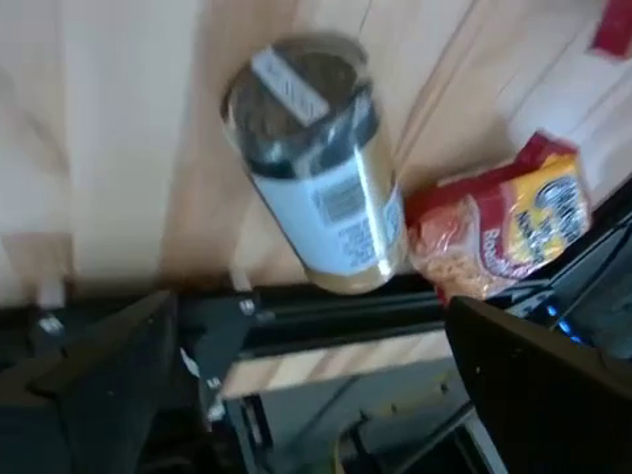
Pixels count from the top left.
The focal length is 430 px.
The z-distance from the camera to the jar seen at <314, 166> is 5.8 in.
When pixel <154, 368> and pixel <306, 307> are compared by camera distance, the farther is pixel <306, 307>.
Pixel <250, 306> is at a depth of 10.4 in.
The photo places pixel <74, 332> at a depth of 8.5 in.
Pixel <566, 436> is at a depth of 2.9 in.
